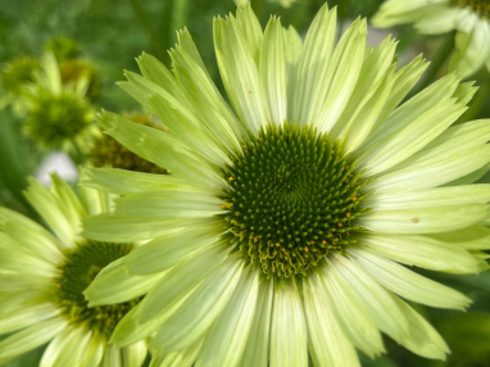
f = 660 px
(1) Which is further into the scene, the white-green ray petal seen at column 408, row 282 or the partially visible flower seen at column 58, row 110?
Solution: The partially visible flower is the more distant one.
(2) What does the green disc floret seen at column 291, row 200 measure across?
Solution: Close to 1.3 inches.
